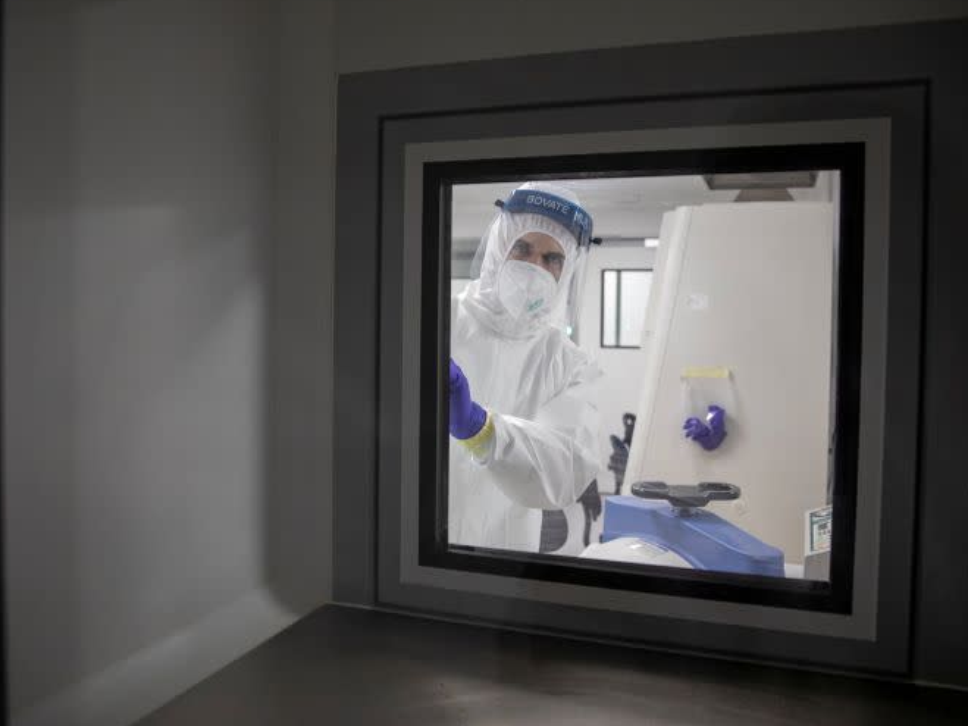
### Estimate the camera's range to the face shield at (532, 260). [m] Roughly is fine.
1.91 m

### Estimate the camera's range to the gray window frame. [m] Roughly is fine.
0.98 m

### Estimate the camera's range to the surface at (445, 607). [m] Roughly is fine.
1.15 m

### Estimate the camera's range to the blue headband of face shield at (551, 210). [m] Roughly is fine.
1.88 m

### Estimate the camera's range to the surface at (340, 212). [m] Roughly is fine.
1.16 m

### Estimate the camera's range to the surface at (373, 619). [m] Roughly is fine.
1.16 m

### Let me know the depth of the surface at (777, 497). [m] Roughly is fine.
1.92 m

